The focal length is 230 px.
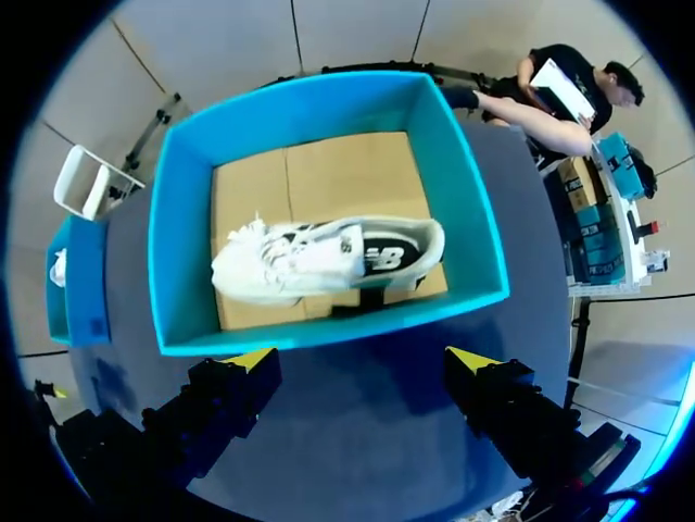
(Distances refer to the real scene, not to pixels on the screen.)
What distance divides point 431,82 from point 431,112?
46 millimetres

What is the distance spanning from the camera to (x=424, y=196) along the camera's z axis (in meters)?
0.340

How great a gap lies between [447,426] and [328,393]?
217mm

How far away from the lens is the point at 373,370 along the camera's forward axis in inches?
12.22

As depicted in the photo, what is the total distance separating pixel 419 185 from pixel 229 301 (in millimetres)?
348

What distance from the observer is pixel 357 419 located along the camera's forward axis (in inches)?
11.80

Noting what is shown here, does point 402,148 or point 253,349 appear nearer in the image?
point 253,349

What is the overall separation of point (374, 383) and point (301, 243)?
8.94 inches

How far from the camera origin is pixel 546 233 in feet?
1.173

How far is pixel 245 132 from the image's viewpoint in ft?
0.871

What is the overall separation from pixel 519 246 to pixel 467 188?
217mm

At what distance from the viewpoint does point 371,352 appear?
31.3 centimetres

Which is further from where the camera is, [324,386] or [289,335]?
[324,386]

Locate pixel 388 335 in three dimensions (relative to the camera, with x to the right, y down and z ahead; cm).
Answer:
(3.7, 9.7, 31.7)

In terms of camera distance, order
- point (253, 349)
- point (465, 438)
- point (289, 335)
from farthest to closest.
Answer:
point (465, 438) > point (289, 335) > point (253, 349)

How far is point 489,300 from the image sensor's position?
0.191 m

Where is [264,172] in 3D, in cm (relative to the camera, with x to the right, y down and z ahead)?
(-16.0, -15.5, 32.6)

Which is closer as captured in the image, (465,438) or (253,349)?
(253,349)

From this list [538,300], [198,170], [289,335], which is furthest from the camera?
[538,300]

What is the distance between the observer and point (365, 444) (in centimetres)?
29.5

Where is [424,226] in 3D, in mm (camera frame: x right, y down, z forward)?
(61, -40, 218)

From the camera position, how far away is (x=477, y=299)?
7.46 inches

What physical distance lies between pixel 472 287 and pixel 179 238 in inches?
14.98
